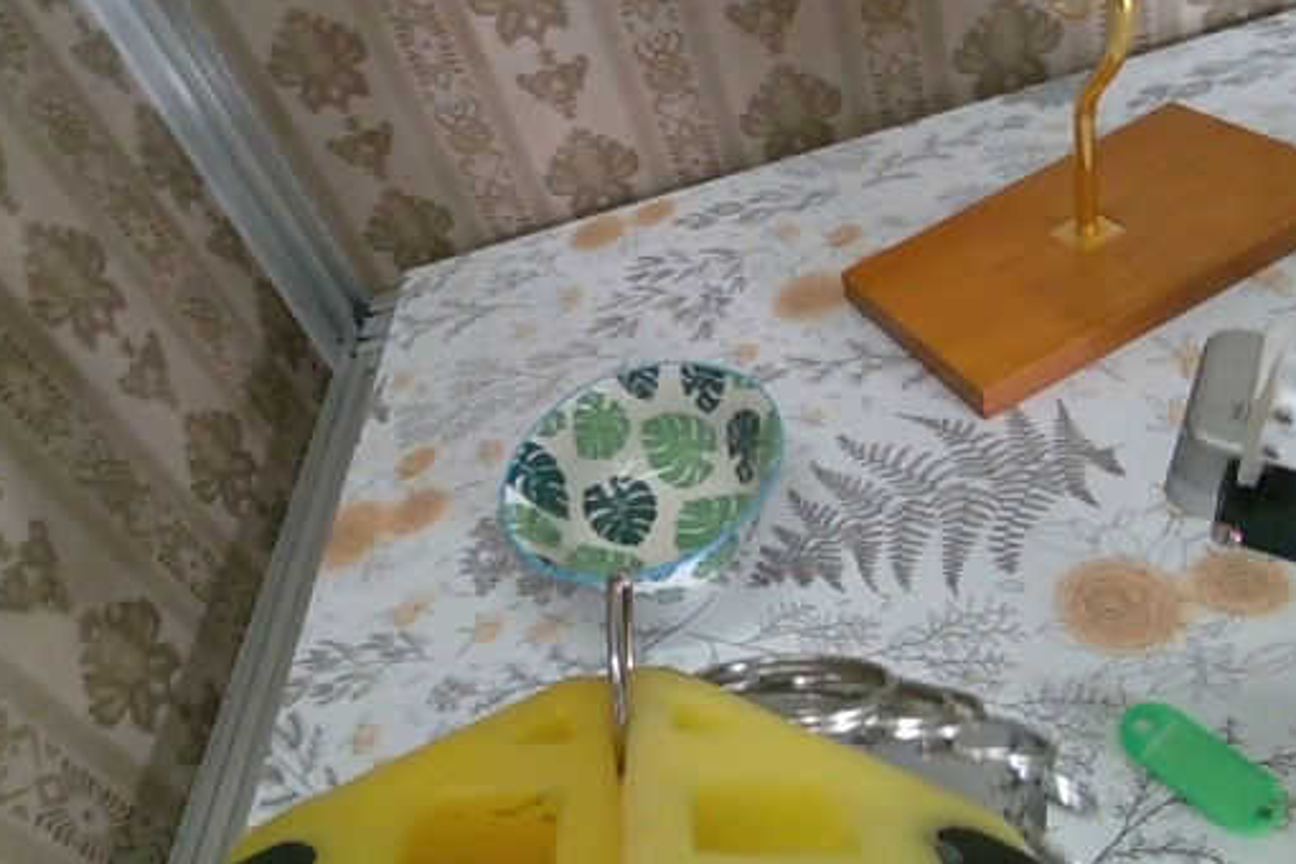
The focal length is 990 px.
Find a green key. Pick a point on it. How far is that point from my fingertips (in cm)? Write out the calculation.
Where the fingertips would meet: pixel (624, 722), depth ≈ 9.4 cm
Green key: pixel (1165, 740), depth ≈ 31.2 cm
Ahead = object depth - fingertip depth = 31.2 - 9.4 = 21.8 cm
Right of the fingertips ≈ 17.6 cm
Down from the fingertips ≈ 8.7 cm
Total distance = √(ahead² + right² + down²) = √(21.8² + 17.6² + 8.7²) = 29.3 cm
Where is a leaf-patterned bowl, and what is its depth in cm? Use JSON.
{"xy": [644, 479], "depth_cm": 46.7}
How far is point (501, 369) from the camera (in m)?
0.594
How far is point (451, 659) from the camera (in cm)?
44.1
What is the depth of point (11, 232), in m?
0.481
